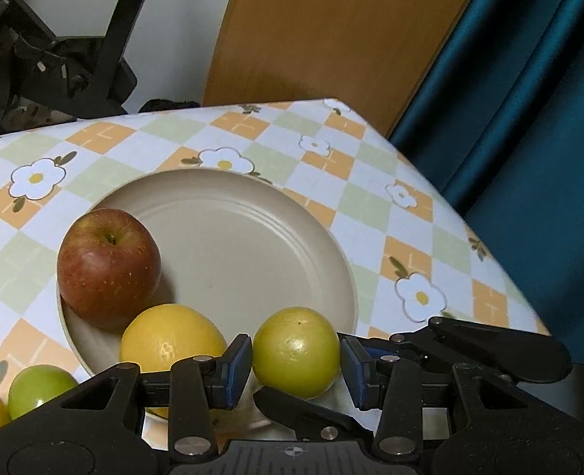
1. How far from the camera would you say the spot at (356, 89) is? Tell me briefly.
Close to 19.6 in.
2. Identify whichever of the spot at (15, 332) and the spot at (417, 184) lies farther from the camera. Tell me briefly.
Probably the spot at (417, 184).
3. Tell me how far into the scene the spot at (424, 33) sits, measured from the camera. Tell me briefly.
The camera is 16.5 in from the spot at (424, 33).
